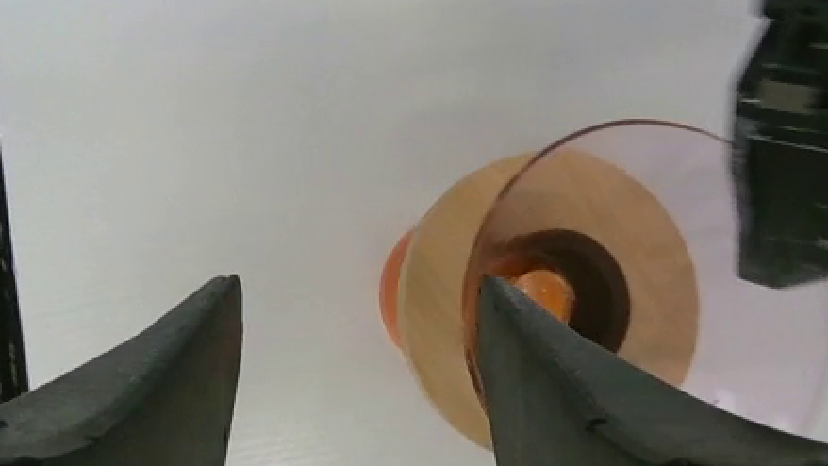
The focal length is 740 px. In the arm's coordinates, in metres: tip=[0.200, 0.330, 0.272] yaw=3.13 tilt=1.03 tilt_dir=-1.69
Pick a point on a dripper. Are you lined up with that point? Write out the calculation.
Dripper: at (581, 248)
Where the gripper would land if it went straight down: (282, 301)
Offset right in the image ≈ 0.107 m
Offset up in the image ≈ 0.018 m
Image right, in the arm's axes = (cos(yaw), sin(yaw)) = (cos(3.13), sin(3.13)) = (-1.000, 0.012)
Image up, in the arm's axes = (-sin(yaw), cos(yaw)) = (-0.012, -1.000)
Move = offset right · image right + offset up · image up = 0.107 · (-1.000, 0.012) + 0.018 · (-0.012, -1.000) = (-0.107, -0.017) m
New position = tip + move = (0.200, 0.330) + (-0.107, -0.017) = (0.093, 0.313) m
Distance to move = √((-0.107)² + (-0.017)²) = 0.108 m
Lined up (within 0.02 m)? 0.108 ≥ 0.02, so no
